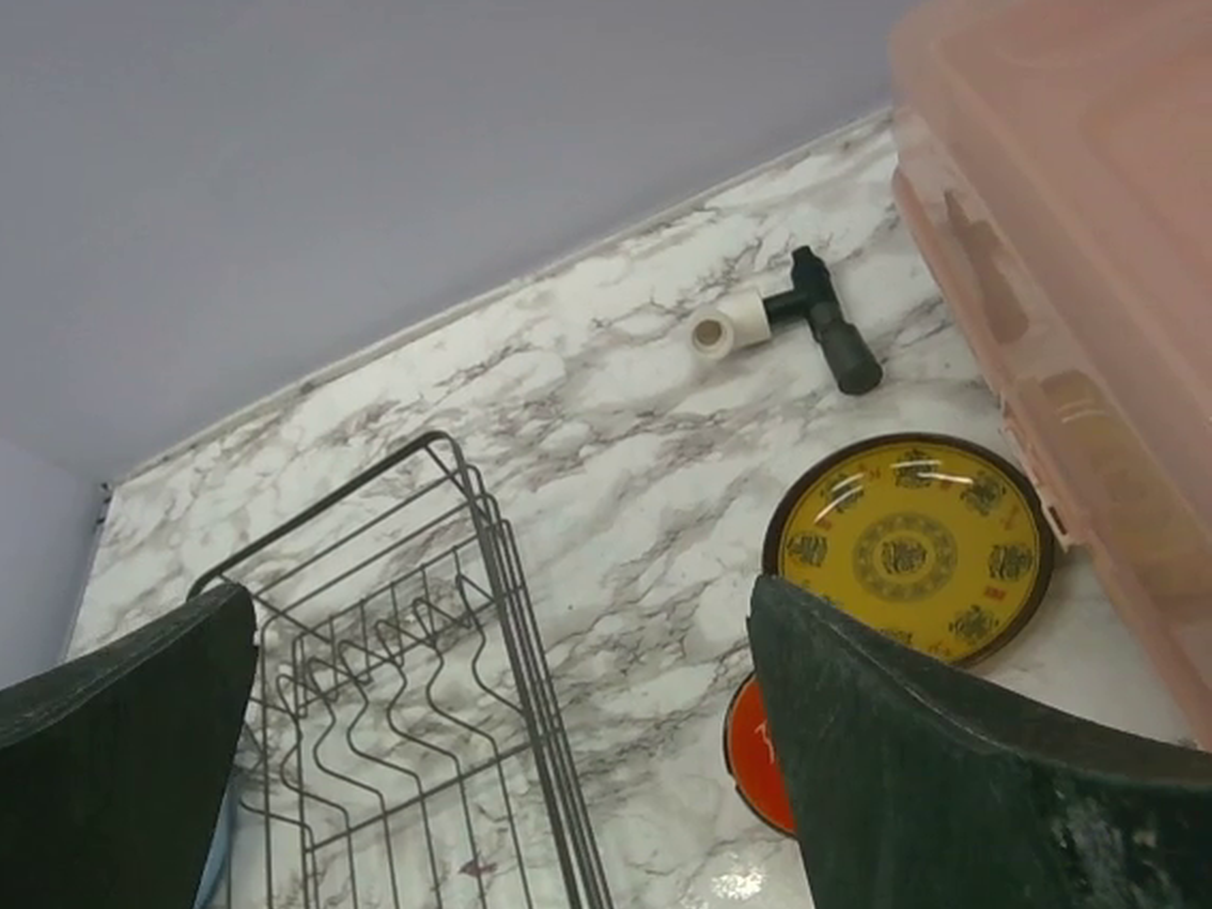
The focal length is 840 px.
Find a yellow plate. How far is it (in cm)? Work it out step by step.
Pixel: (920, 533)
Edges: (807, 474), (1042, 597)
Size in pixels = sqrt((1042 - 807)**2 + (597 - 474)**2) = 265 px
True size ~ 14.5 cm
Depth = focal length * true size / size in pixels = 840 * 14.5 / 265 = 46.0 cm
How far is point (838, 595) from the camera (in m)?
0.48
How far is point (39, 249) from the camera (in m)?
0.77
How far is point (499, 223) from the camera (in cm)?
75.5
